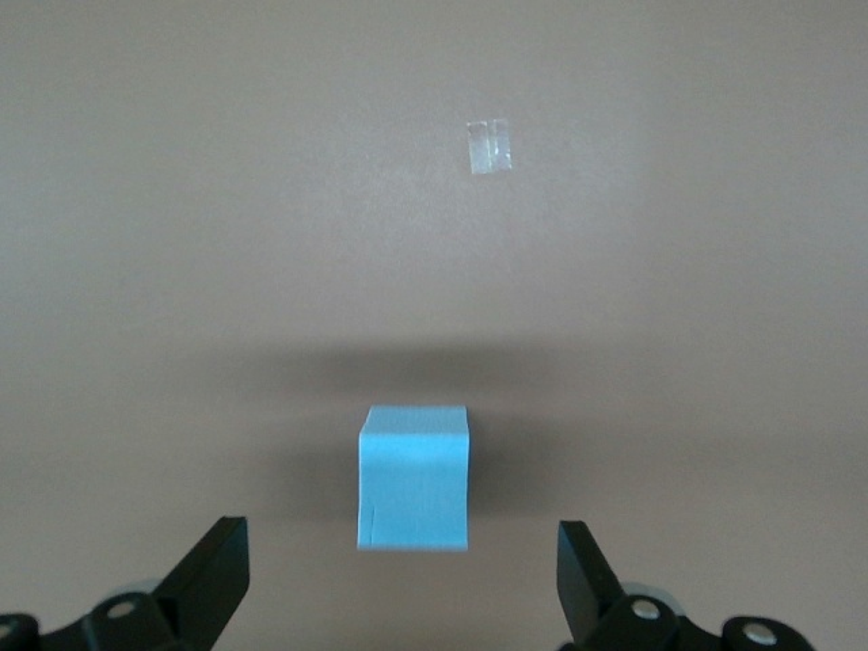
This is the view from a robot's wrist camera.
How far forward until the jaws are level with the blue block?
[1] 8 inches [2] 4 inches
[2] 4 inches
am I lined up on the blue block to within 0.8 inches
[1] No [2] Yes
[2] Yes
